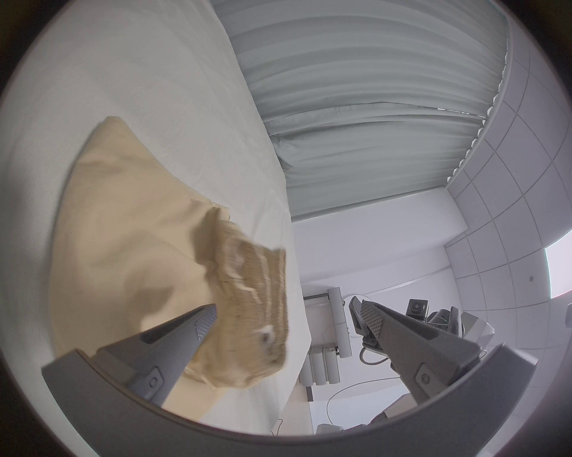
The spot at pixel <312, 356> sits 6.0 feet from the camera.
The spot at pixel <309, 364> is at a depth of 5.9 feet.
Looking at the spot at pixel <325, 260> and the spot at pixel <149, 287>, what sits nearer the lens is the spot at pixel <149, 287>.
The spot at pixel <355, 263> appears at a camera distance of 6.3 feet.
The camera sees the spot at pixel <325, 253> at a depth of 6.6 feet.
